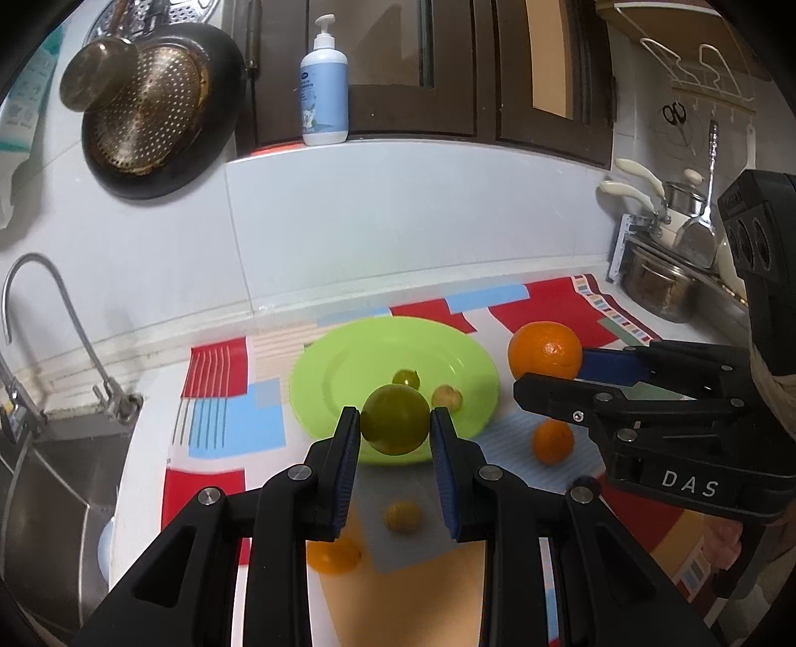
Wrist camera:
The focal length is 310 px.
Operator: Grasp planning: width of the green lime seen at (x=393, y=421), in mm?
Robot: about 27mm
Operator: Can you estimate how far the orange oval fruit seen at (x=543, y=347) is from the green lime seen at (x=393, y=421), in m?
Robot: about 0.078m
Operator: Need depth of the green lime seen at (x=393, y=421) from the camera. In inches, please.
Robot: about 4.4in
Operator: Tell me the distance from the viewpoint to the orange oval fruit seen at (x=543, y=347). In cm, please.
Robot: about 13.1cm
